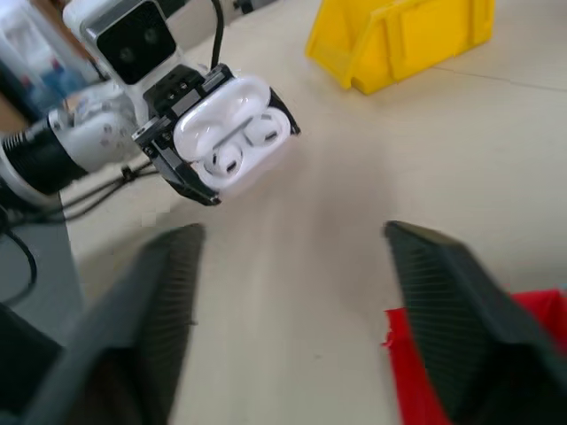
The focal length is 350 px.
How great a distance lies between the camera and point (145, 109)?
0.244m

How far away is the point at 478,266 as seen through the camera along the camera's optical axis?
70mm

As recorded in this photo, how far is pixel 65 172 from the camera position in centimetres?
31.1

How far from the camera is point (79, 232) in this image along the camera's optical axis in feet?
1.289

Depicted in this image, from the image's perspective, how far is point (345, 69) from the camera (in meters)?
0.382

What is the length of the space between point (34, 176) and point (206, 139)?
21.9 centimetres

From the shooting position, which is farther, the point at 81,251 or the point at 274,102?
the point at 81,251

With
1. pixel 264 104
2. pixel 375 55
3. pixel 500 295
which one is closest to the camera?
pixel 500 295

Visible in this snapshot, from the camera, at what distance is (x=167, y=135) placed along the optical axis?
0.743ft

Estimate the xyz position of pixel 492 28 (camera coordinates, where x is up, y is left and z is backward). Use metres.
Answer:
(0.213, -0.253, -0.406)

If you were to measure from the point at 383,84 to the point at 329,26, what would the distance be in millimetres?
122

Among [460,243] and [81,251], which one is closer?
[460,243]

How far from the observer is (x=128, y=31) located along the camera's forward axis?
20.5cm

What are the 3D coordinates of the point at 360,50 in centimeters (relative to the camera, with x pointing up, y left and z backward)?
(15.8, -8.2, -34.3)

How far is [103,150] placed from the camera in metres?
0.312

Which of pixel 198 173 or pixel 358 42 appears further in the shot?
pixel 358 42

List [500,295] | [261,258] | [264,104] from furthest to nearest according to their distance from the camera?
[261,258]
[264,104]
[500,295]

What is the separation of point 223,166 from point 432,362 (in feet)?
0.441

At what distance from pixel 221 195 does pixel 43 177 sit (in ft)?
0.686

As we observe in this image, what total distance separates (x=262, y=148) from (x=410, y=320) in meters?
0.122

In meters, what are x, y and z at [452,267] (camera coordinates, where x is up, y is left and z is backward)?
(-0.012, -0.035, -0.069)

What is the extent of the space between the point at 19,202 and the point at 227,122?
9.73 inches

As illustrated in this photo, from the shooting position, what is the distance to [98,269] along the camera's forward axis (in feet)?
1.124
